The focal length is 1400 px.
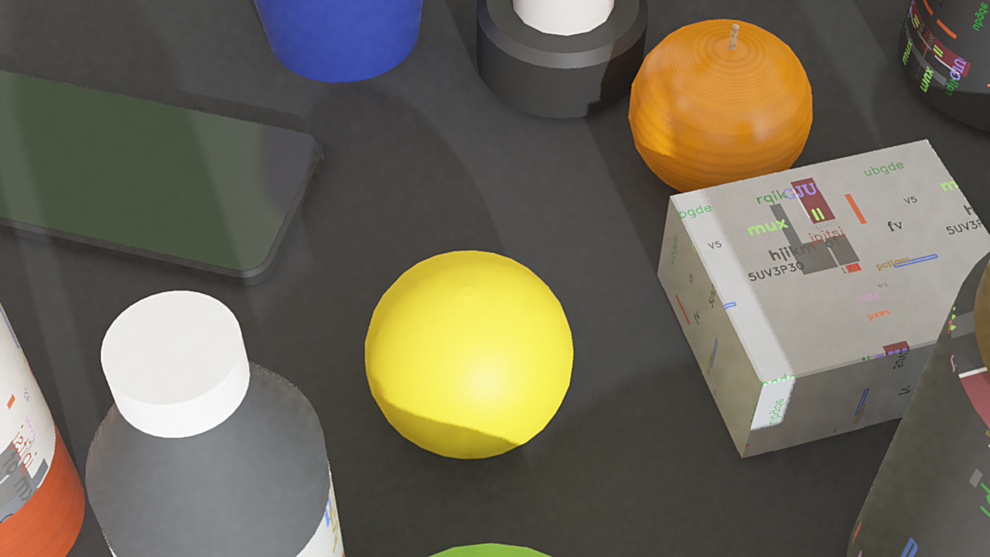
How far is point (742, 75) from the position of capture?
0.489 m

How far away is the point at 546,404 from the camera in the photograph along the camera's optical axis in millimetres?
431

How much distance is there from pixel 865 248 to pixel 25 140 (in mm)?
316

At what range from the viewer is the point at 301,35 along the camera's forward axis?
21.61 inches

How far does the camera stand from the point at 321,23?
0.540 m

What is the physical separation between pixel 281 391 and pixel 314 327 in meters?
0.162

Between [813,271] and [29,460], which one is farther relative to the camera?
[813,271]

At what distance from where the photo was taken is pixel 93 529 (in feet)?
1.466

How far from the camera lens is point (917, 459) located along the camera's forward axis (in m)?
0.362

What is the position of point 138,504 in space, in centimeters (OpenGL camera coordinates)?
(-8.1, -5.1, -31.7)

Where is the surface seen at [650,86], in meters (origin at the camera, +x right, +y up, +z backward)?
(0.056, 0.069, -0.503)

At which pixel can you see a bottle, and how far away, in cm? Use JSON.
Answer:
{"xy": [205, 443], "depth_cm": 30.9}

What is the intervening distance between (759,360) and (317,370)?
6.01 inches

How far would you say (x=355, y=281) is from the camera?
20.03 inches

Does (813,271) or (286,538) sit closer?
(286,538)

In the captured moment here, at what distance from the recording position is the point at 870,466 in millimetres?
463

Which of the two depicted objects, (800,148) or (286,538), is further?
(800,148)

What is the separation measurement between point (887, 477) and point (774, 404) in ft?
0.187
